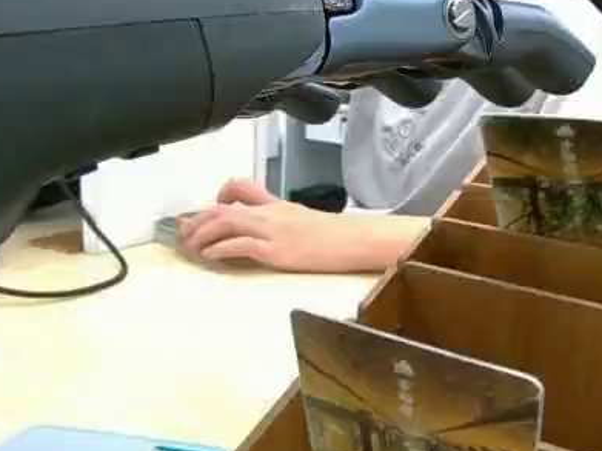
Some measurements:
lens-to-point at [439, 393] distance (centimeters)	12.8
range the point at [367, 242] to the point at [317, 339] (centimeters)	36.9
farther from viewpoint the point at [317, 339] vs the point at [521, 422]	point at [317, 339]
